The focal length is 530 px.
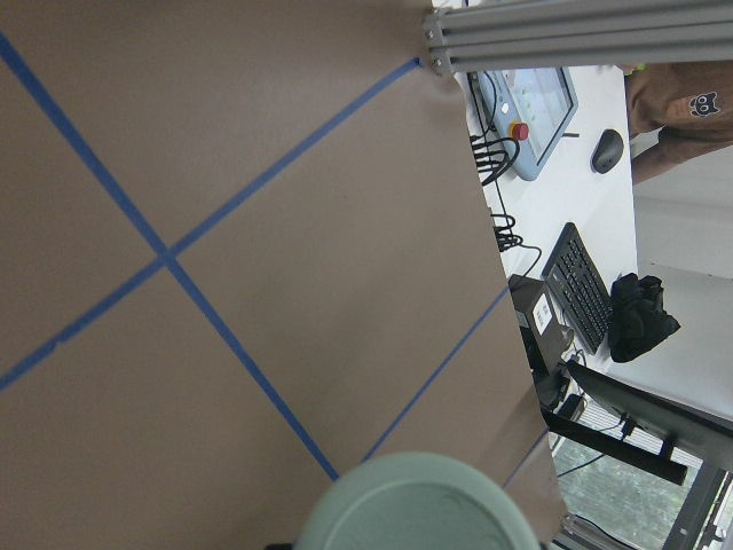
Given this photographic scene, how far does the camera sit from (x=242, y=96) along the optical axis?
45.0 centimetres

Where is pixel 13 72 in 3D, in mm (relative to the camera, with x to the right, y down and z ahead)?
(-225, -131, 337)

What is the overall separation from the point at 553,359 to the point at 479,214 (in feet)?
1.708

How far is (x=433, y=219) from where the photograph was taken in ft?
2.189

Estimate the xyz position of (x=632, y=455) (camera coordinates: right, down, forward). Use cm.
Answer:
(54.4, 36.4, 108.4)

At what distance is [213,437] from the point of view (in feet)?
1.672

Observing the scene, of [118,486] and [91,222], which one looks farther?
[118,486]

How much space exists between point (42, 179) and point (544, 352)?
945mm

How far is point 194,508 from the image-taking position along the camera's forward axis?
0.514 metres

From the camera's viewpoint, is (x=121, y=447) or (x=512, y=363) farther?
(x=512, y=363)

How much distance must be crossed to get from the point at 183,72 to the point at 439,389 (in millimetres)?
537

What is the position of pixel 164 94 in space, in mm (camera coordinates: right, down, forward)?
(-154, -139, 405)

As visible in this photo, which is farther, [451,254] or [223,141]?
[451,254]

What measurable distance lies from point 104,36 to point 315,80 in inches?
7.38

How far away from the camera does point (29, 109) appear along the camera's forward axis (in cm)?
34.7

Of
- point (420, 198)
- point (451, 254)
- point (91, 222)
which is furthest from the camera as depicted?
point (451, 254)

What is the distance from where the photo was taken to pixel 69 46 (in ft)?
1.167

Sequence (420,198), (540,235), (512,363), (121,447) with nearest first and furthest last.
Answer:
1. (121,447)
2. (420,198)
3. (512,363)
4. (540,235)

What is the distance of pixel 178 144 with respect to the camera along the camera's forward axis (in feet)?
1.383

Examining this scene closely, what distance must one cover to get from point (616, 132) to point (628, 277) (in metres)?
0.435

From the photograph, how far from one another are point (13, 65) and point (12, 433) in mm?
255

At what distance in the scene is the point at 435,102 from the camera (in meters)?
0.620

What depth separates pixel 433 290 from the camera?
0.702 m
